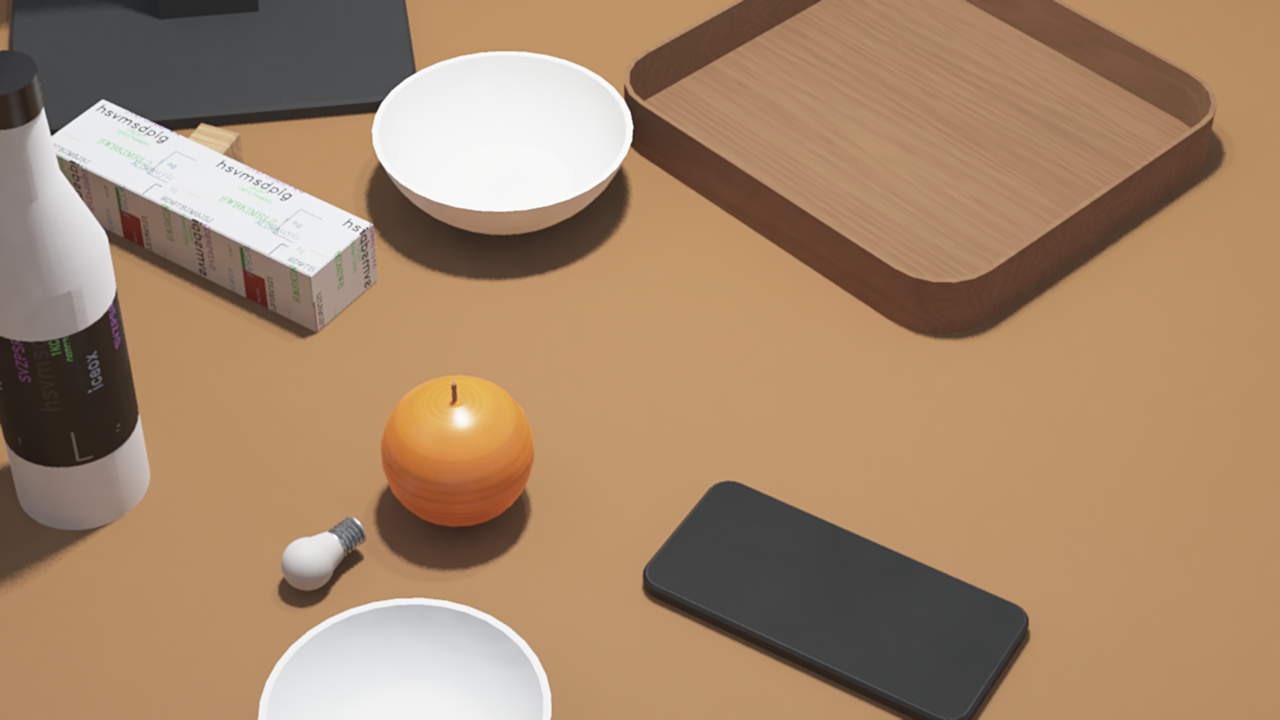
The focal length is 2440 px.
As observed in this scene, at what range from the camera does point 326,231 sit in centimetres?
119.2

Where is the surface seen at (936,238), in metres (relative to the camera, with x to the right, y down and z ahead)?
(0.151, -0.062, 1.246)

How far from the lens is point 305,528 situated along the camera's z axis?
1.099 metres

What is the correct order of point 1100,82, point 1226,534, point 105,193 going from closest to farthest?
1. point 1226,534
2. point 105,193
3. point 1100,82

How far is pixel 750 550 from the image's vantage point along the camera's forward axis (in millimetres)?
1080

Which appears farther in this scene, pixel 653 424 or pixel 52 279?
pixel 653 424

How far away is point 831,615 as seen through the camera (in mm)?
1053

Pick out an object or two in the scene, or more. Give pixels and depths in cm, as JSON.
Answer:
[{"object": "bulb", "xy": [320, 554], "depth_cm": 106.0}, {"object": "box", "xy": [217, 215], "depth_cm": 120.0}]

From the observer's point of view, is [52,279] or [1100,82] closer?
[52,279]

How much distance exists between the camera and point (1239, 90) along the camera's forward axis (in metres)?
1.346

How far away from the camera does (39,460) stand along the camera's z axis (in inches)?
42.05

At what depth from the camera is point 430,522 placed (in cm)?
110.2

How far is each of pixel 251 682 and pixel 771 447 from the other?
0.267m

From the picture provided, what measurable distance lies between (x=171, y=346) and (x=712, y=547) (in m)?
0.294

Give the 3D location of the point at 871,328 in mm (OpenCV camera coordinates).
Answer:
(114, -15, 1200)

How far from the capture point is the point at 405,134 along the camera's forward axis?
1.271m

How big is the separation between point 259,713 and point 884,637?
0.873 feet

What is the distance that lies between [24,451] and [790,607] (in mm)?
341
